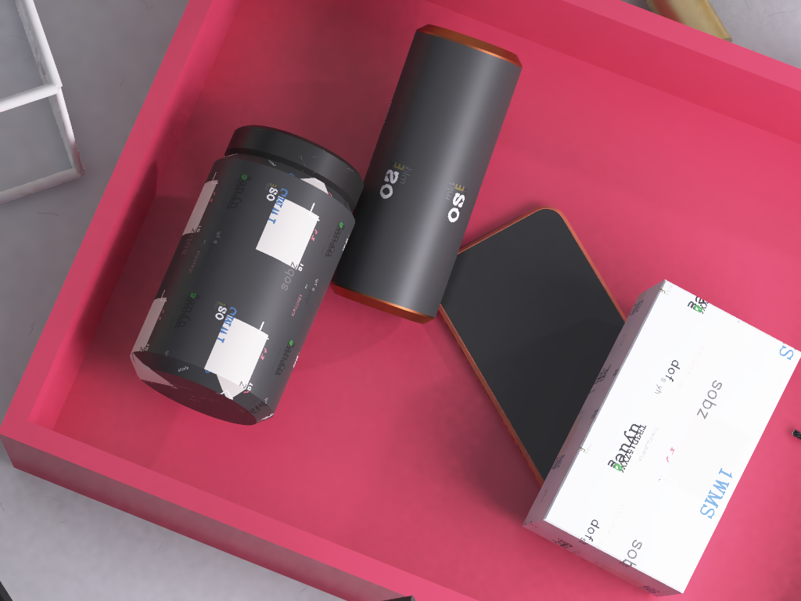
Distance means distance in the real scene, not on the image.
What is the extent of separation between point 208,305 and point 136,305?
102 mm

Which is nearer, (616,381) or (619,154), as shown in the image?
(616,381)

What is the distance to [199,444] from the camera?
5.488ft

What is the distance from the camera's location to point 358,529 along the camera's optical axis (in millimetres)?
1663

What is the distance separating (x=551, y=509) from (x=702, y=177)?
0.690 ft

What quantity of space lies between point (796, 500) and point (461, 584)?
16.4 cm

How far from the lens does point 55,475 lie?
164.6cm

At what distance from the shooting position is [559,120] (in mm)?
1715

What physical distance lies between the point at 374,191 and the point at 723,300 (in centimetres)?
18.1

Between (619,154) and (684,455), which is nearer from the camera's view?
(684,455)

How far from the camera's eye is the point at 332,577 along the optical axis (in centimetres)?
161.1

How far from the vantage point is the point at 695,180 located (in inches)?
67.25

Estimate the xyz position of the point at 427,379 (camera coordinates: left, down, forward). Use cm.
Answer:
(-1.3, 3.7, 168.2)

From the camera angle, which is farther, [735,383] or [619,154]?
[619,154]

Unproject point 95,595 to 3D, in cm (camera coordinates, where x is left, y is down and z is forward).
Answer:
(14.3, 13.8, 165.7)

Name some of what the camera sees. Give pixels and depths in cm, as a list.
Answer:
- box [662,440]: 159.8 cm

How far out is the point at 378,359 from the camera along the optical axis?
5.525 feet

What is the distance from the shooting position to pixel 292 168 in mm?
1617
